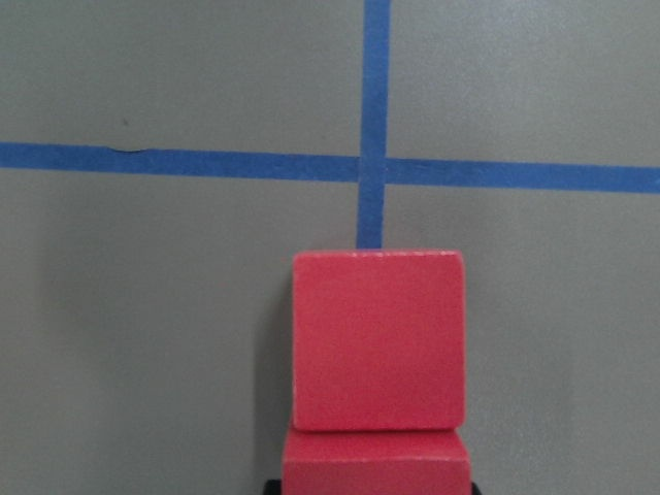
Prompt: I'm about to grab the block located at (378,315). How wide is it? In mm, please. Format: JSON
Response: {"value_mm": 49}

